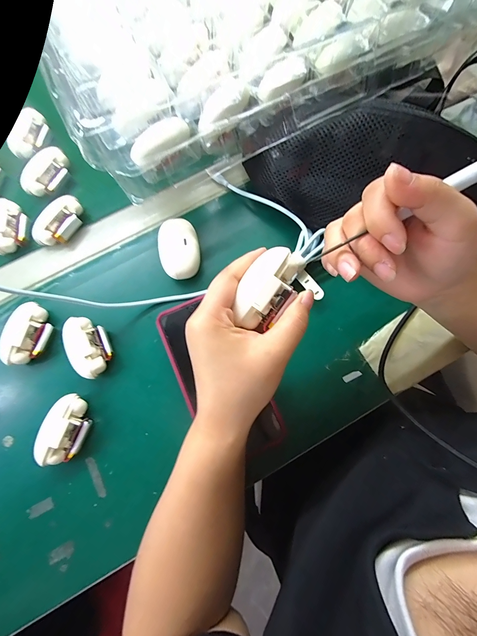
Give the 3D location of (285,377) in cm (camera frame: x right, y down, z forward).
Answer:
(4.9, 6.3, 29.1)

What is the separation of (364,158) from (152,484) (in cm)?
37.9

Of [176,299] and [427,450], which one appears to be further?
[176,299]

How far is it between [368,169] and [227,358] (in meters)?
0.235

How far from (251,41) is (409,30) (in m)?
0.164

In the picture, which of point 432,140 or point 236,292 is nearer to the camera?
point 236,292

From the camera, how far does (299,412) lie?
0.933ft

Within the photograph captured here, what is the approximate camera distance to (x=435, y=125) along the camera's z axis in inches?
10.07

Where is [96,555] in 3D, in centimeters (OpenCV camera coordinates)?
(-13.3, 22.2, 25.9)

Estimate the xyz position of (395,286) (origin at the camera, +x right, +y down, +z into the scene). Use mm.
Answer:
(126, -25, 225)

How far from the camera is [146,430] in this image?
285mm

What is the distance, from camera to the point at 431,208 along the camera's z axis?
162 mm

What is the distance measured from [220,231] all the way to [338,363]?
0.206 metres

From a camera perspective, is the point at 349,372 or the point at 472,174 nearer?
the point at 472,174

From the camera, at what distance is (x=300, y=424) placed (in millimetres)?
281

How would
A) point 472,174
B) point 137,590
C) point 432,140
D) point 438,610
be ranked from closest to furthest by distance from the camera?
point 438,610, point 472,174, point 137,590, point 432,140

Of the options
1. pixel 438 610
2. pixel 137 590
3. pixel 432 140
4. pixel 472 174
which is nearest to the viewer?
pixel 438 610

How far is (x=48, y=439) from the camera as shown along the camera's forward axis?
25.9 centimetres

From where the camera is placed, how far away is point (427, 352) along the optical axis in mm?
296

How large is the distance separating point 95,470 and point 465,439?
335mm

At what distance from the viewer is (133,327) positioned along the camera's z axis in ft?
1.027

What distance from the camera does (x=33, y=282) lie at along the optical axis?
31.9 centimetres

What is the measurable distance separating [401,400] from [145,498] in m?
0.279
